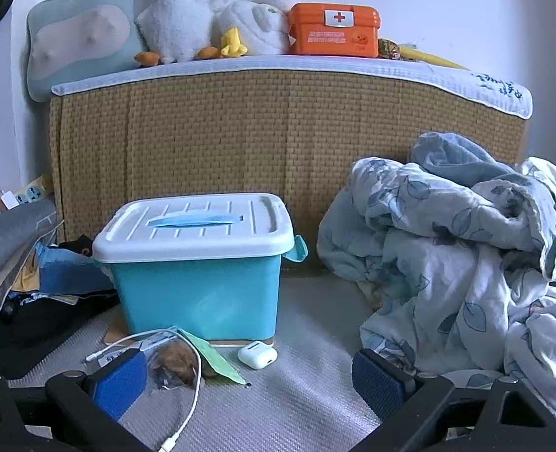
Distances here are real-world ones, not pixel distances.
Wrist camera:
### Measure pixel 105,10 to pixel 418,26, straight line. Tell me briefly.
The distance is about 77.5 cm.

### Find the depth of pixel 105,10. Tell me briefly.
Approximately 69.4 cm.

### delta depth pixel 337,9 vs pixel 16,399? Tell me briefly.
Roughly 63.9 cm.

